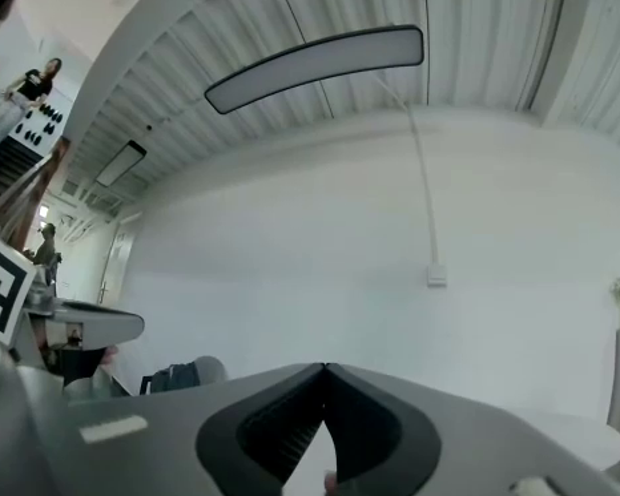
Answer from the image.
The range from the camera to the spot at (166, 358) is 122.9 centimeters.
The range from the camera to the spot at (423, 101) is 115.9 centimeters.
Of the spot at (152, 162) and the spot at (457, 142), the camera is farther from the spot at (152, 162).
The spot at (302, 250) is at a depth of 110.3 centimeters.
The distance between the camera and the spot at (225, 97) comes out to 100.6 centimeters.
